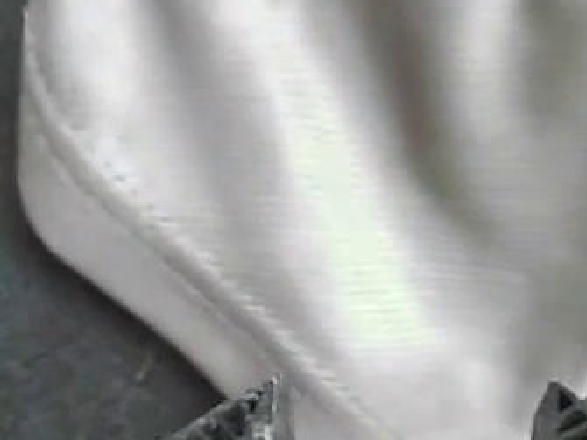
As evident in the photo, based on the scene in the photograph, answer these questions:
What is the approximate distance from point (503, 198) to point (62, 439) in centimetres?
9.2

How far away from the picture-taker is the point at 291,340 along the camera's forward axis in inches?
5.52

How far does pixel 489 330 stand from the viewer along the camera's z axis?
5.66 inches

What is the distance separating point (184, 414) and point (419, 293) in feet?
0.159

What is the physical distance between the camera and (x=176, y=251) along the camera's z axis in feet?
0.461

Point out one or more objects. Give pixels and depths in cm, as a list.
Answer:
- grey shirt [358,200]: 14.3 cm

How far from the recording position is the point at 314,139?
14.1cm

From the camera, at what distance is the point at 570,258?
0.140 metres

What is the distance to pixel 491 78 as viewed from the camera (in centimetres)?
13.7

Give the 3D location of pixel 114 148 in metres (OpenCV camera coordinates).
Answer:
(-0.031, -0.012, 0.140)

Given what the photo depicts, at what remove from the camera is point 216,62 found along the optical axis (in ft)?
0.460

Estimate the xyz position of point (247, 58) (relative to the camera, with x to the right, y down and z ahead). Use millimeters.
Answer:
(-8, -28, 140)

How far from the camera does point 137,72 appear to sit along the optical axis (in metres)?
0.142

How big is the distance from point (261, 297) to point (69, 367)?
0.039 meters
